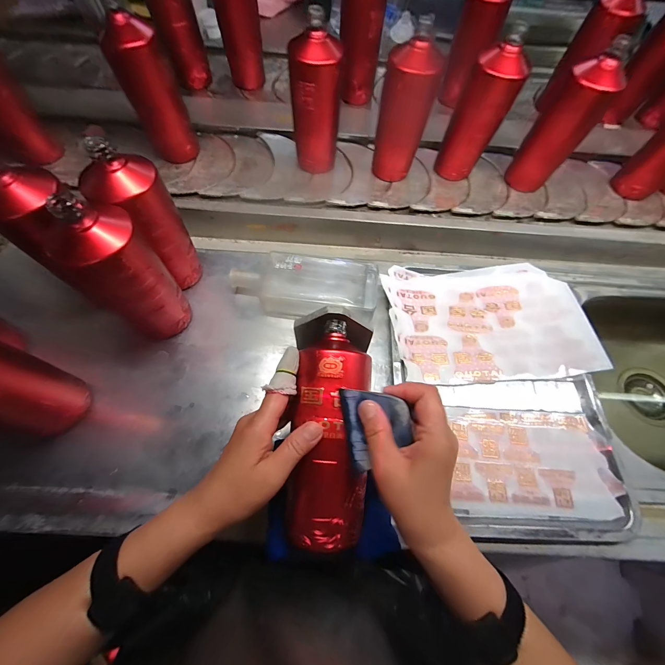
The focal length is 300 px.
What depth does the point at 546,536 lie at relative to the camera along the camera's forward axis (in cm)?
33.4

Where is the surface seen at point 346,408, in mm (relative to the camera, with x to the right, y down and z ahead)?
(13, 71, 274)

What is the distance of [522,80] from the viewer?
434 mm

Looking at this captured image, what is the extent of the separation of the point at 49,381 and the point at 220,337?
0.20 metres

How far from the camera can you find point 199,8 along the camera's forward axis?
2.584ft

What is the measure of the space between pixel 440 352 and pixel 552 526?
239 millimetres

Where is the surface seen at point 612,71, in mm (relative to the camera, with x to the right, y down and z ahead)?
(391, -366, 413)

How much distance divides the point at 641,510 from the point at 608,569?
0.80 meters

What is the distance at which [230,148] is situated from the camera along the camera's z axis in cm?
59.3

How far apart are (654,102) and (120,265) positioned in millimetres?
1080

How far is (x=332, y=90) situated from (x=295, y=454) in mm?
518

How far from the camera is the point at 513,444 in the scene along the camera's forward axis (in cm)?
39.4

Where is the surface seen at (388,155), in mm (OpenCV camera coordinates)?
(101, -321, 534)

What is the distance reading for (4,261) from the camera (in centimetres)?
49.2

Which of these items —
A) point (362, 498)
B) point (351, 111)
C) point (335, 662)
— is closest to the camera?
point (335, 662)

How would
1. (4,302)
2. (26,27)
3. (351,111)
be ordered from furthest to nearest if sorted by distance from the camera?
(26,27) → (351,111) → (4,302)

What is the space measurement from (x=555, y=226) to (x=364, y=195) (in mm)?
351

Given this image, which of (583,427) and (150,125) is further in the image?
(150,125)

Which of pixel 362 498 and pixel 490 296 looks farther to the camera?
pixel 490 296

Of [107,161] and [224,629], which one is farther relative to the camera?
[107,161]

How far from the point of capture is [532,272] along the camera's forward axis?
496 millimetres

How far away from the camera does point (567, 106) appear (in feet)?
1.49

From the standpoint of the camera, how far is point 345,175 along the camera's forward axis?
0.57m
